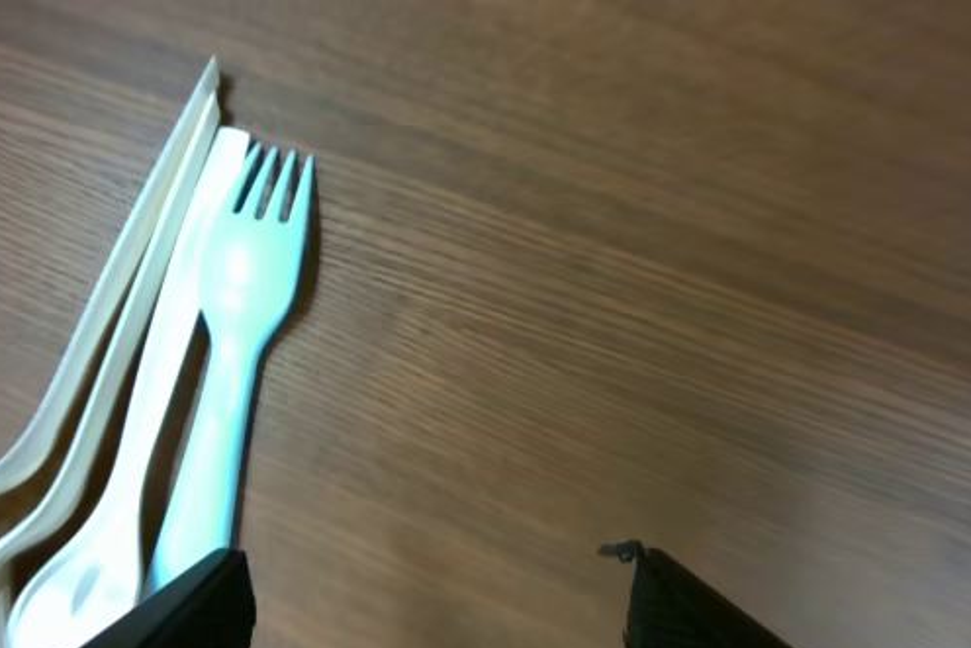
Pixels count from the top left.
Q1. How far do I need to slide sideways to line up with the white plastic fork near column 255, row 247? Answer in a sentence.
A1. The side offset from the fingertips to the white plastic fork near column 255, row 247 works out to 4.9 cm to the left.

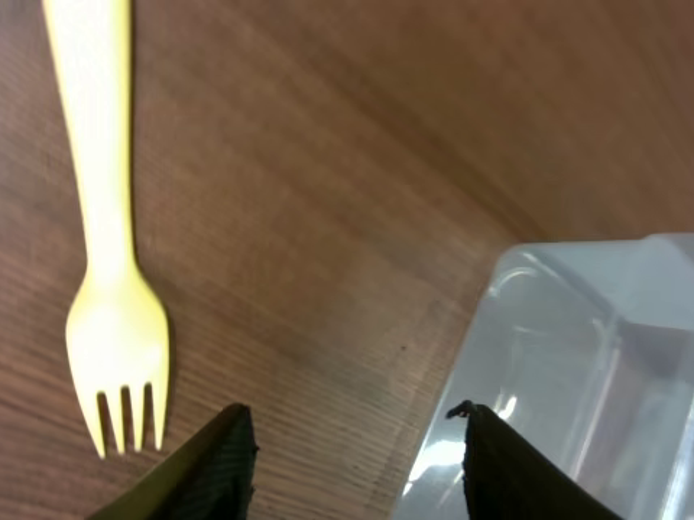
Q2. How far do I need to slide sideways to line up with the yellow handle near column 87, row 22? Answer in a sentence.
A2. The side offset from the fingertips to the yellow handle near column 87, row 22 works out to 7.6 cm to the left.

